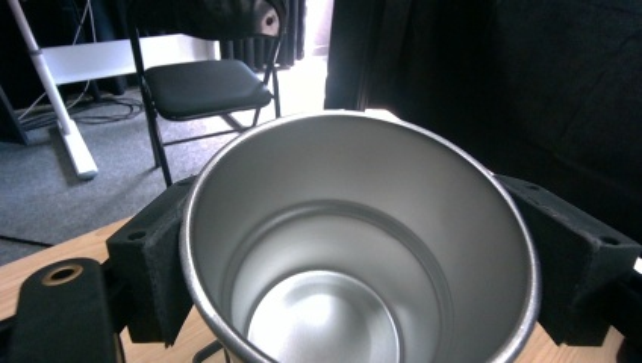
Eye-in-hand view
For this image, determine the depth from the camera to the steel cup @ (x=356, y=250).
0.112 m.

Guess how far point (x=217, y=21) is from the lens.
0.922 m.

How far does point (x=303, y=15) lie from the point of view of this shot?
2.410 m.

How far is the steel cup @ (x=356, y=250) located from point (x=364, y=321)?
0.023 m.

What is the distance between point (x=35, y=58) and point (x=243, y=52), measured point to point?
1.112 m.

